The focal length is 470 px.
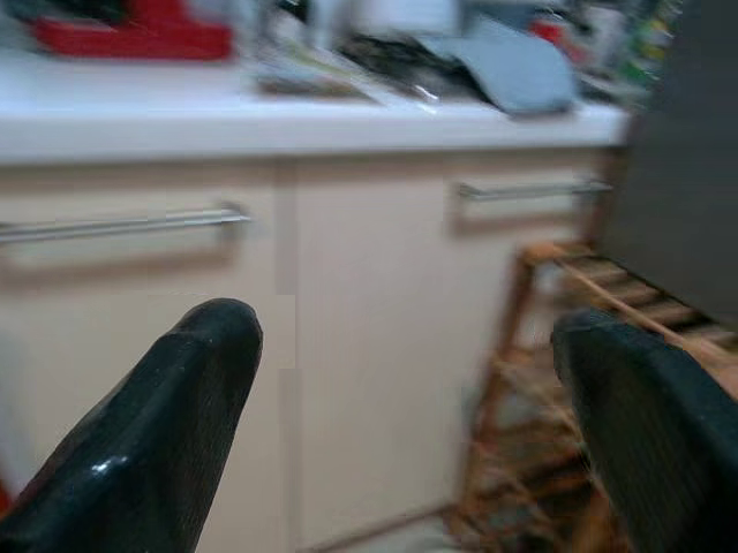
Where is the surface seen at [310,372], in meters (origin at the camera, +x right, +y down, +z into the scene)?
(-0.079, 0.119, 0.589)

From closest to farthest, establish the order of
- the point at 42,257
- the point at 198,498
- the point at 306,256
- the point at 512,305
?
the point at 198,498 < the point at 42,257 < the point at 306,256 < the point at 512,305

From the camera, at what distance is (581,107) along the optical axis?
21.63 inches

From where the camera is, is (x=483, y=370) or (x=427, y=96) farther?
(x=483, y=370)

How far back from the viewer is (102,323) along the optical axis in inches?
17.70

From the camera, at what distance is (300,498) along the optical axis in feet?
2.400

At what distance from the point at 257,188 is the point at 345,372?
0.914ft

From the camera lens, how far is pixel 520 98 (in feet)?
1.662

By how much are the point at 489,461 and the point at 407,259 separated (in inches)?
17.21

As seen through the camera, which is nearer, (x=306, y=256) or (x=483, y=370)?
(x=306, y=256)

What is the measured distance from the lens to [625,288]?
55.0 centimetres

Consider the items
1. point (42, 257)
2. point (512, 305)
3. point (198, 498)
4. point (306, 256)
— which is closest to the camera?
point (198, 498)

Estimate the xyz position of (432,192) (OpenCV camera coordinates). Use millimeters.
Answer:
(67, -95, 521)

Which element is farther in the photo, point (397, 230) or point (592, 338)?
point (397, 230)

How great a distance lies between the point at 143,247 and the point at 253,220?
10.2cm

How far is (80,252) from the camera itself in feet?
1.333

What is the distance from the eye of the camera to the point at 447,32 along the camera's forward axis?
2.650ft

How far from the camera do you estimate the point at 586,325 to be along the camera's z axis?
91mm

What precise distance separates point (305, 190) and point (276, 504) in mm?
510

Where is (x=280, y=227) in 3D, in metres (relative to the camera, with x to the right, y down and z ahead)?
(-0.094, -0.052, 0.475)

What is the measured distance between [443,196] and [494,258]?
0.130 metres

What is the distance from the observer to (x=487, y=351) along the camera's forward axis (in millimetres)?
704
